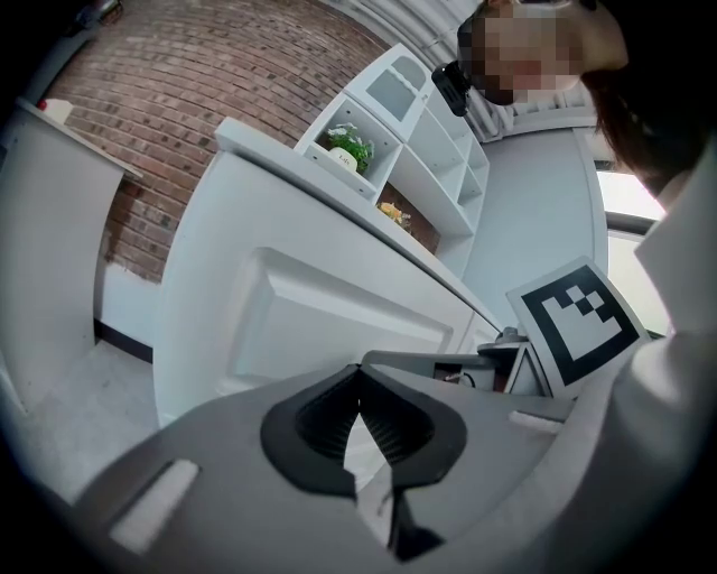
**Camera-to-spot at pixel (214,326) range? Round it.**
0.10 m.

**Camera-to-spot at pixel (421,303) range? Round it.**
0.19 m.

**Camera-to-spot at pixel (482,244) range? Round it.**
1.15 m.

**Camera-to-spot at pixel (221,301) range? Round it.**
0.10 m.

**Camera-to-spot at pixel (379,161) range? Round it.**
0.59 m.

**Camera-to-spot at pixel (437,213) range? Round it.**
0.90 m.

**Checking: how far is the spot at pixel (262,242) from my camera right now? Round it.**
0.10 m.

